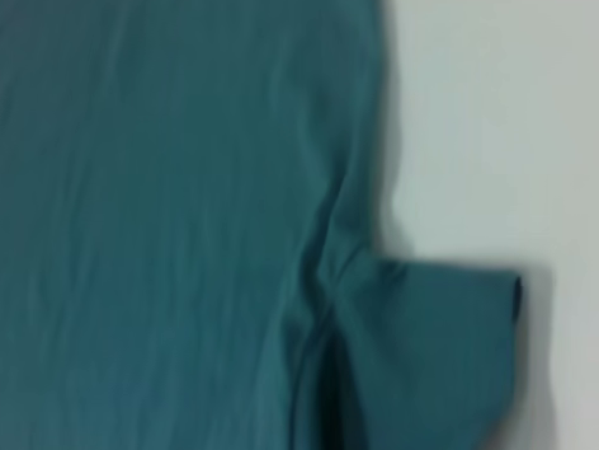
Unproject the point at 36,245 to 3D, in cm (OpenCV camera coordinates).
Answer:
(-19.2, 1.5, 55.8)

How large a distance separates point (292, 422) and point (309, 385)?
0.058 feet

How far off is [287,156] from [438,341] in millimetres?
144

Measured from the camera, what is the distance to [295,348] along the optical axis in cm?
35.0

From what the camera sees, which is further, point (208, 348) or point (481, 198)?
point (208, 348)

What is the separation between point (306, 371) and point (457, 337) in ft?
0.231

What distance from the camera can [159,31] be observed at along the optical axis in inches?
21.73

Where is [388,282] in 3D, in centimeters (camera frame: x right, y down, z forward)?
(4.0, 2.6, 34.3)

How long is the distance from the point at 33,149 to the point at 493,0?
0.392 m

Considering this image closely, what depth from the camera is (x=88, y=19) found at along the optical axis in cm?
62.8

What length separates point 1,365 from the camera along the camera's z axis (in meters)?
0.532

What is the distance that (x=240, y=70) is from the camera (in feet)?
1.551

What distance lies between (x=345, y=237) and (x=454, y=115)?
0.248 ft

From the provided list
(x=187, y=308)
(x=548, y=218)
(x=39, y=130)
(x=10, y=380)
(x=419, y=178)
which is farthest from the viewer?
(x=39, y=130)

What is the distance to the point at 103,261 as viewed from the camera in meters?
0.497

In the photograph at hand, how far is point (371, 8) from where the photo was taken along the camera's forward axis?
416mm

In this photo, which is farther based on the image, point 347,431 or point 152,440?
point 152,440

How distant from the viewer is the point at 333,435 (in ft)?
1.103

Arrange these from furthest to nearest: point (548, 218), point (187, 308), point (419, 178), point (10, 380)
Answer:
point (10, 380) → point (187, 308) → point (419, 178) → point (548, 218)

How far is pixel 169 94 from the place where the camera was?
20.27 inches

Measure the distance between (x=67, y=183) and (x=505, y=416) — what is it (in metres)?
0.376

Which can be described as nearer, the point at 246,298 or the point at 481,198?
the point at 481,198

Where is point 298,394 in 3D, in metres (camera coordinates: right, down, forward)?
(0.000, 0.075, 0.342)
